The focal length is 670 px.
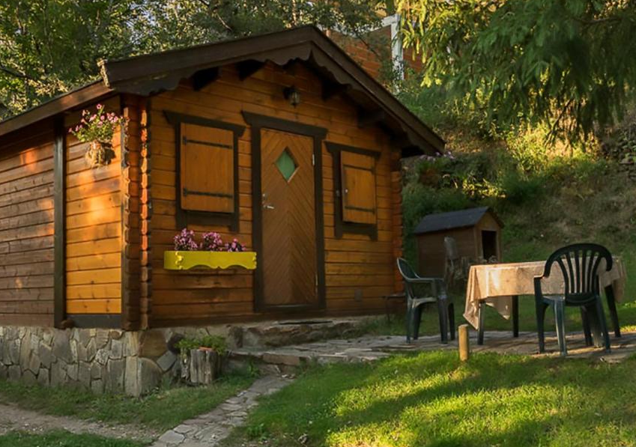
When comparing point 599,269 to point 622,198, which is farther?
point 622,198

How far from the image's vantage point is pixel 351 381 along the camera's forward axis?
5.72m

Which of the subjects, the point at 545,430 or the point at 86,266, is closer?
the point at 545,430

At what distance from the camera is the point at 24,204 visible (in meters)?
8.48

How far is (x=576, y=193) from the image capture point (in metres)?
15.5

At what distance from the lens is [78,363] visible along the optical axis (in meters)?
7.43

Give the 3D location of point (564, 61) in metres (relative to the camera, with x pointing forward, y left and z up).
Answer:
(6.03, -2.15, 1.41)

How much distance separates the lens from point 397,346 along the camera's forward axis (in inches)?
279

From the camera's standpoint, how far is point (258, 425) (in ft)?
16.6

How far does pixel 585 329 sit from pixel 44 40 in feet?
44.4

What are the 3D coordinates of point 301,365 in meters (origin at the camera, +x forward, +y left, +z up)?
(6.56, 0.16, -1.38)

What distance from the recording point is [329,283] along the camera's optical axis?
8.88 m

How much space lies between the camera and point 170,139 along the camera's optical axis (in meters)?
7.24

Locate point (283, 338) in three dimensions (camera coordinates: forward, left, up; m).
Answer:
(7.79, 0.40, -1.34)

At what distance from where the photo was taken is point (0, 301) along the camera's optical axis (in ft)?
29.2

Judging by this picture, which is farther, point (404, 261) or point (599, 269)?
point (404, 261)

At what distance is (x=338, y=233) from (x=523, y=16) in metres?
4.28

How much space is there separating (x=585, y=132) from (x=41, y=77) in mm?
12902

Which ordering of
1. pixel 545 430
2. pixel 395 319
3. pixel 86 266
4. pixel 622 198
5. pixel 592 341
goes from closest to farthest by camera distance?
pixel 545 430 → pixel 592 341 → pixel 86 266 → pixel 395 319 → pixel 622 198

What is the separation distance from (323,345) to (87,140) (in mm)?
3469

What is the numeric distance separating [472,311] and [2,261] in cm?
623

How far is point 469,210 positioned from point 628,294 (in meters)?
2.94

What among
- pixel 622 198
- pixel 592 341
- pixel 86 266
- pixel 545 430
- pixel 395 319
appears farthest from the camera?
pixel 622 198
